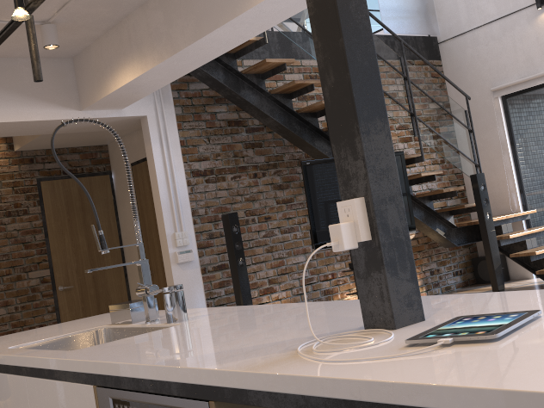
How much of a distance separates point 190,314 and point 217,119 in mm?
4195

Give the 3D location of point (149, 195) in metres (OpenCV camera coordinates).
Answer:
(-1.21, -0.08, 7.59)

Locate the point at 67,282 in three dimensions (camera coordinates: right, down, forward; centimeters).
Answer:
(-205, 79, 783)

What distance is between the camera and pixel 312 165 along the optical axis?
6.35 metres

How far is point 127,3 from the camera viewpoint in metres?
5.16

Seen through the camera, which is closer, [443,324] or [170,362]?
[443,324]

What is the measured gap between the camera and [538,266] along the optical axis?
7.66 meters

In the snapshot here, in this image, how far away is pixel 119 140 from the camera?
117 inches

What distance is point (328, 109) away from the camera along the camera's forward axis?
1741mm

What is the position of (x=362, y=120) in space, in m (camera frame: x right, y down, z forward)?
(0.20, -0.19, 1.68)

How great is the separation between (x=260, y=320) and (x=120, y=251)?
19.9 feet

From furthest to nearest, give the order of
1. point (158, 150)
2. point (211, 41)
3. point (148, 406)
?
point (158, 150), point (211, 41), point (148, 406)

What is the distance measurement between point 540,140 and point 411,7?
7.00 ft

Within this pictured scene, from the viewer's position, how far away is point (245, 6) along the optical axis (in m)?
4.27

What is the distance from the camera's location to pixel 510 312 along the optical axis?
4.97 feet

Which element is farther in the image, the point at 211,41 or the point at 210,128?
the point at 210,128

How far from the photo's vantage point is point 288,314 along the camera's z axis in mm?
2352

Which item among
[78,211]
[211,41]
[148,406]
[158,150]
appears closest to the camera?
[148,406]

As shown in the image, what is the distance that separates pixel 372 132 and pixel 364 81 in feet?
0.39

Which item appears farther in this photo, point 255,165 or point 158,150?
point 255,165

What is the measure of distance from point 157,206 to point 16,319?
203 centimetres

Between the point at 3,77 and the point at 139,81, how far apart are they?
118 centimetres

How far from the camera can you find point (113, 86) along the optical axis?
18.9ft
